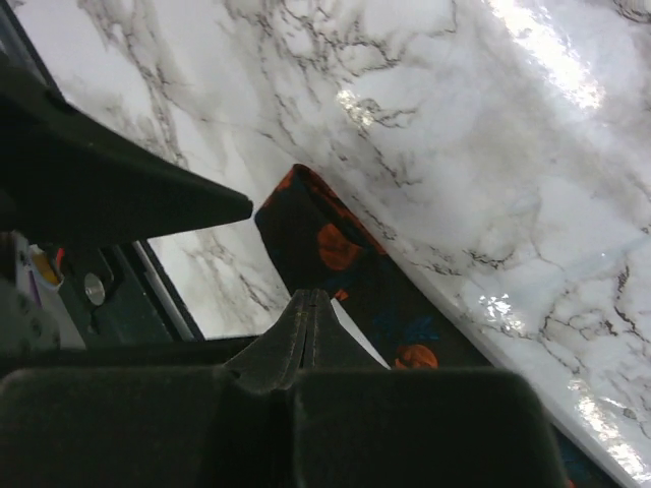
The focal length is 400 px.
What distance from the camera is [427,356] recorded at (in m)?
0.18

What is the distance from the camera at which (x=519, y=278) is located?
0.17 metres

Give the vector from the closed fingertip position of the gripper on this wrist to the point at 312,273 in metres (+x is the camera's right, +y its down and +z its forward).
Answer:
(-0.001, -0.007, 0.036)

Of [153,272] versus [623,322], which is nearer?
[623,322]

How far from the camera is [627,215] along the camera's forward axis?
0.15 m

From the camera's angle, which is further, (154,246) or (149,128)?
(154,246)

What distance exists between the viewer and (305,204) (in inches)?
7.30

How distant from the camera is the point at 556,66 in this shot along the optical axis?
0.495ft

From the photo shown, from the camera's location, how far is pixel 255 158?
237 mm

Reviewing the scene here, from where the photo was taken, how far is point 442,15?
168 mm

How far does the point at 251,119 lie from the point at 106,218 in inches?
4.43

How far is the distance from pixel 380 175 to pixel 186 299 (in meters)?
0.18

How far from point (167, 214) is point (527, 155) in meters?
0.15

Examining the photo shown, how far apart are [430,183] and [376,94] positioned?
0.05 meters

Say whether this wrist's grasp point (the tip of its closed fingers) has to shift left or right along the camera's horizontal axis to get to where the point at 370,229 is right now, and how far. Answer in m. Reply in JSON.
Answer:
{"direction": "right", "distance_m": 0.028}

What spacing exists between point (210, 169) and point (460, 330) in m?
0.18

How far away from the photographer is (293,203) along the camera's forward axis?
19.0 centimetres

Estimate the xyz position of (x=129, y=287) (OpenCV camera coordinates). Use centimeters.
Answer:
(-16.9, 3.5, 33.7)

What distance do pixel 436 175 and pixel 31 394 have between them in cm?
17.4

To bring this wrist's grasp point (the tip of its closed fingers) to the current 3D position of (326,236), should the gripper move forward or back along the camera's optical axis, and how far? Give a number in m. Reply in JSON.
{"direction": "forward", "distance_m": 0.029}

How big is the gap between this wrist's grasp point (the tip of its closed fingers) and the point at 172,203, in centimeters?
6.5

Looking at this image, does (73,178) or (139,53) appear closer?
(73,178)

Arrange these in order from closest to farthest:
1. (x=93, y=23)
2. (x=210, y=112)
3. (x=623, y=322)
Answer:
1. (x=623, y=322)
2. (x=210, y=112)
3. (x=93, y=23)

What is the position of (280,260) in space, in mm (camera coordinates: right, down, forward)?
(-23, 7, 196)

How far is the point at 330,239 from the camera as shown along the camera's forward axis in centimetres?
17.7

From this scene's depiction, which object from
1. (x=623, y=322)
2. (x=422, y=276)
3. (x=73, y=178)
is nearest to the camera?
(x=73, y=178)

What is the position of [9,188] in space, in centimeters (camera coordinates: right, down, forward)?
(-9.9, -1.8, 12.2)
